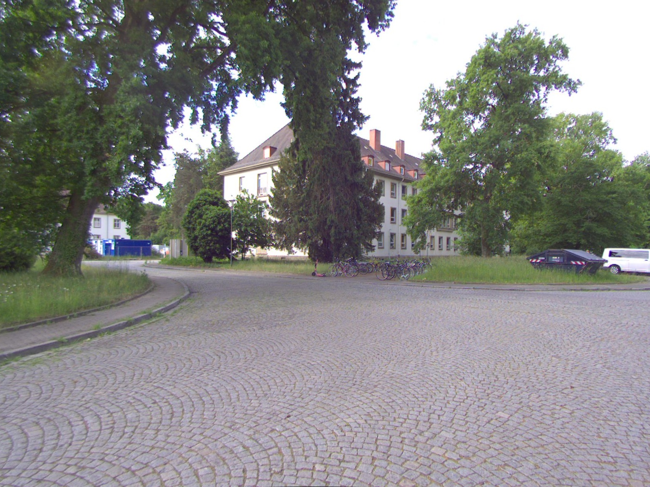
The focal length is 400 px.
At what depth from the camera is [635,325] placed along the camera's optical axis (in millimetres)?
7973

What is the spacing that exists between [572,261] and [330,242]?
61.8ft

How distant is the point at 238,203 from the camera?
3740 cm

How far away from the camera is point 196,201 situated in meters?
36.1

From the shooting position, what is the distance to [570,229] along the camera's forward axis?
46058mm

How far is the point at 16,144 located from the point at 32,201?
290 centimetres

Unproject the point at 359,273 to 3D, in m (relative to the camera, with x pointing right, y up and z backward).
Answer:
(2.06, -1.74, -23.81)

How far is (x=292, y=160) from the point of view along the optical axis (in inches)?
1271

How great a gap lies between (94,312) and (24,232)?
12.5 m

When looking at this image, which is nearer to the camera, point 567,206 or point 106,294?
point 106,294

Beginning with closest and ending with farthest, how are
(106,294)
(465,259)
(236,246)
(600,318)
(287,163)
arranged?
(600,318) → (106,294) → (465,259) → (287,163) → (236,246)

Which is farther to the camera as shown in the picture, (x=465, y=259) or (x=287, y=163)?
(x=287, y=163)

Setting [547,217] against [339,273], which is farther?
[547,217]

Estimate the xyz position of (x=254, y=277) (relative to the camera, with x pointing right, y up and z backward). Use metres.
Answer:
(-3.62, -1.67, -20.21)

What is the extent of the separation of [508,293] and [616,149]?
51440 millimetres

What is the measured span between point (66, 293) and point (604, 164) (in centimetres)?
6170

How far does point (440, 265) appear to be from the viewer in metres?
22.1

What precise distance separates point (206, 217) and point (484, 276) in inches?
921

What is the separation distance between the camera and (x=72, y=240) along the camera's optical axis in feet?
52.6

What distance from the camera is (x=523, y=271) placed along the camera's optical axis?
20968 millimetres

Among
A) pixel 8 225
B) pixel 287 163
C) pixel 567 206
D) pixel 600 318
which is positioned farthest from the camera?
pixel 567 206

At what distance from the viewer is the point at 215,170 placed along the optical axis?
5894 cm

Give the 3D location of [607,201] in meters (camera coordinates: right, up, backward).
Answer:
(30.97, 4.47, -44.64)
